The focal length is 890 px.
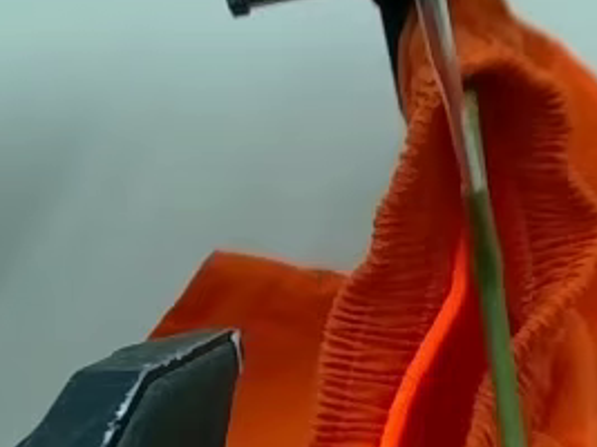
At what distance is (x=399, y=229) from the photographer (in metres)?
0.174

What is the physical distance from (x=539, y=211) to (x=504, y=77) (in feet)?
0.090

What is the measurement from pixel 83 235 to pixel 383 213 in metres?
0.196

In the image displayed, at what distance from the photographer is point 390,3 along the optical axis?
24.9 centimetres

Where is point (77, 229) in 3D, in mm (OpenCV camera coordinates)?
(-81, 3, 350)

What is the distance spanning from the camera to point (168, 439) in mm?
78

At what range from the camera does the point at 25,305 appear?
0.328 metres

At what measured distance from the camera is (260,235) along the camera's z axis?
0.338 metres

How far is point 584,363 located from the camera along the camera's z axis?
217mm

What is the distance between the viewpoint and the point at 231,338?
0.104 m

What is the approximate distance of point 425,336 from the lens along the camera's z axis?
169 mm

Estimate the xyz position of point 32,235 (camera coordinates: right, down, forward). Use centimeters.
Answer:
(-9.7, 0.5, 35.0)

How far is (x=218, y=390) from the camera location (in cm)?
9.6

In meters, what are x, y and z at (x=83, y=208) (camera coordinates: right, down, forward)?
(-0.080, -0.005, 0.357)
